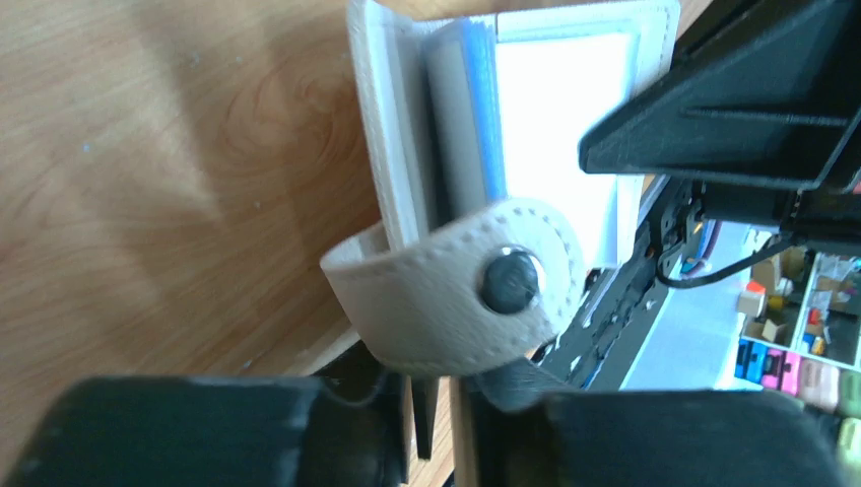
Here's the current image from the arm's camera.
> How far is the fingertip position from the card holder seen at (404,271) in inches? Just the number.
3.0
